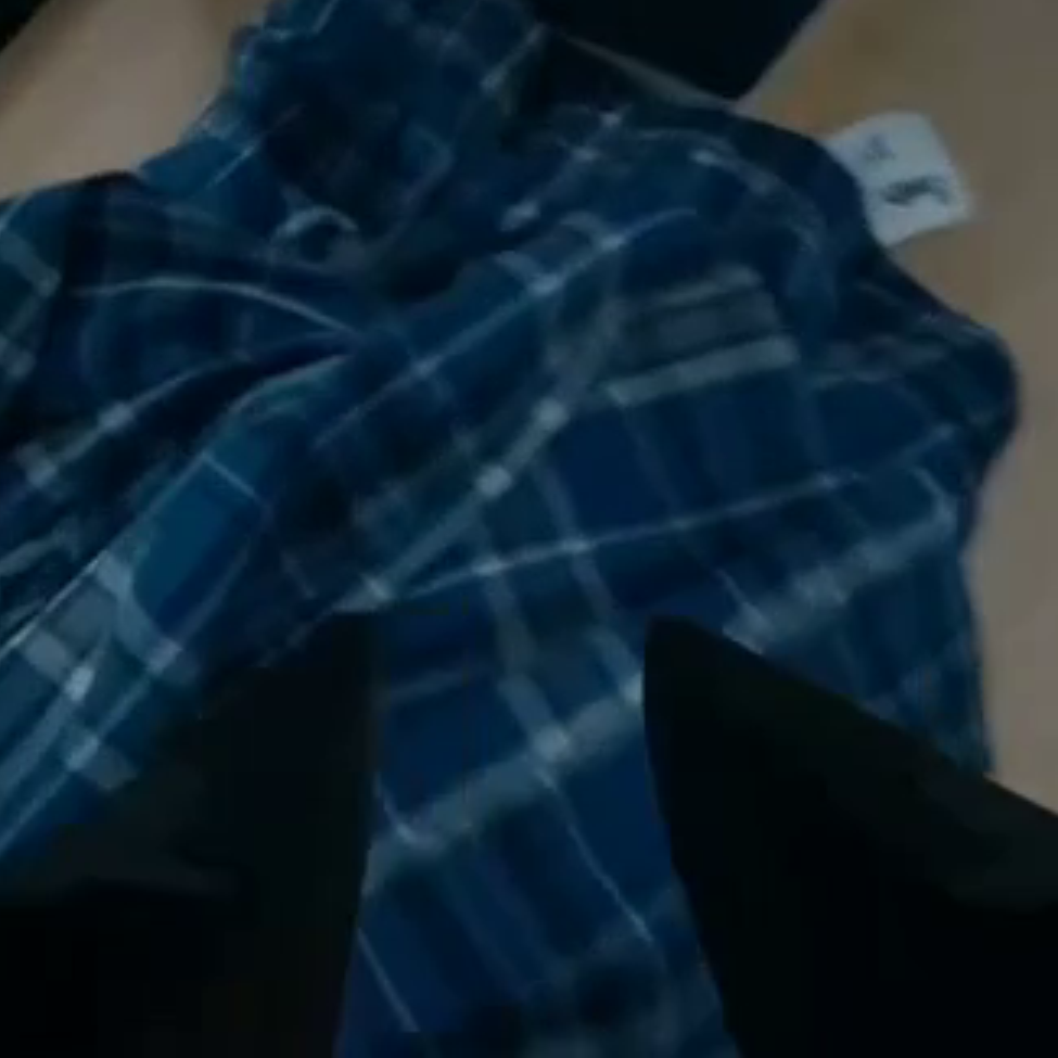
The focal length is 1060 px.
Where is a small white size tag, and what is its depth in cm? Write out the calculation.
Position in the image: (890, 148)
Opposite edges: (872, 119), (929, 229)
Apparent size = √((929 - 872)² + (229 - 119)²) = 124 px
Actual size ≈ 3.5 cm
Distance = focal length · actual size / apparent size = 1060 · 3.5 / 124 = 29.9 cm
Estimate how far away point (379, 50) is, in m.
0.285
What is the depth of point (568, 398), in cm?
19.0
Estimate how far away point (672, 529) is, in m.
0.198
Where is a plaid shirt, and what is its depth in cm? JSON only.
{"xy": [480, 362], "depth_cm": 17.5}
